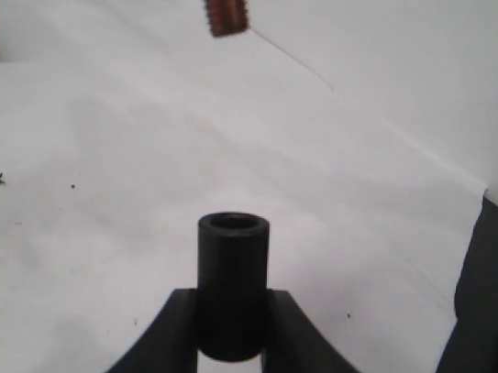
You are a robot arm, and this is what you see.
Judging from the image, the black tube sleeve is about 3.8 centimetres long.
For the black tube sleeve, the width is 1.7 centimetres.
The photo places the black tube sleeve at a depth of 10.6 centimetres.
